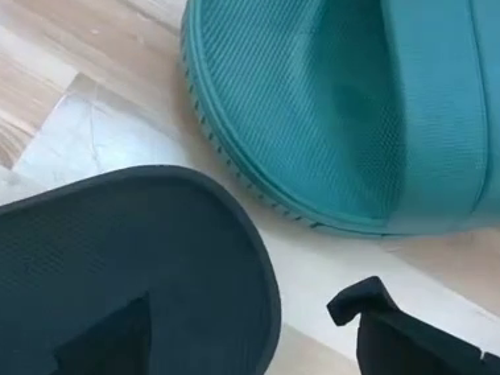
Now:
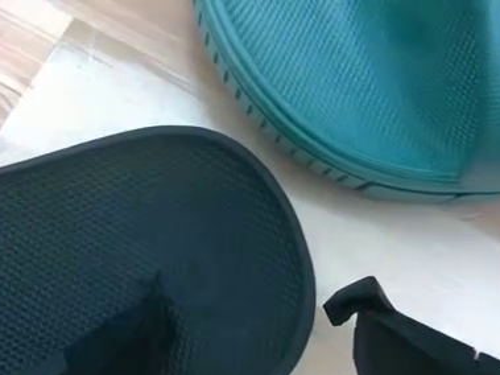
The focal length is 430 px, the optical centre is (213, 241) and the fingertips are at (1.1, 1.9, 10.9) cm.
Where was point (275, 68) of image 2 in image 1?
[249, 132]
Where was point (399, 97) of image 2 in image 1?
[342, 158]
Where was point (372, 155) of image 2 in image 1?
[321, 202]
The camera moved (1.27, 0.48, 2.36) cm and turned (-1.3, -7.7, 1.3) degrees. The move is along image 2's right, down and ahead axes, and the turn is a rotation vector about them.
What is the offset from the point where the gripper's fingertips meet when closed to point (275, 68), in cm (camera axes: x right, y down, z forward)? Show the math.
In image 1: (249, 132)
Lens distortion: small
Without the rotation = (249, 132) rotated by (1.3, 7.7, -1.3) degrees = (306, 118)
Disparity in y = 118 - 68 = 50 px
Pixels from centre = 118 - 241 = -123 px
Depth = (focal length * move down - pixels from centre * move ahead) / disparity = (430 * 0.48 - (-123) * 2.36) / 50 = (206.4 - (-290.28)) / 50 = 496.68 / 50 = 9.9 cm
Right of the camera = (x - centre x) * depth / focal length = (275 - 213) * 9.9 / 430 = 1.4 cm
Down from the camera = (y - centre y) * depth / focal length = (68 - 241) * 9.9 / 430 = -4.0 cm
From the fingertips = (right, down, depth) - fingertips = (1.4, -4.0, 9.9) - (1.1, 1.9, 10.9) = (0.3, -5.9, -1.0) cm
Between the fingers? no
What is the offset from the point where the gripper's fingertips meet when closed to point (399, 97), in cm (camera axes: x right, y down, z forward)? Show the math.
In image 1: (342, 158)
Lens distortion: small
Without the rotation = (342, 158) rotated by (1.3, 7.7, -1.3) degrees = (407, 139)
Disparity in y = 139 - 97 = 42 px
Pixels from centre = 139 - 241 = -102 px
Depth = (focal length * move down - pixels from centre * move ahead) / disparity = (430 * 0.48 - (-102) * 2.36) / 42 = (206.4 - (-240.72)) / 42 = 447.12 / 42 = 10.6 cm
Right of the camera = (x - centre x) * depth / focal length = (399 - 213) * 10.6 / 430 = 4.6 cm
Down from the camera = (y - centre y) * depth / focal length = (97 - 241) * 10.6 / 430 = -3.5 cm
From the fingertips = (right, down, depth) - fingertips = (4.6, -3.5, 10.6) - (1.1, 1.9, 10.9) = (3.5, -5.4, -0.3) cm
Between the fingers? no
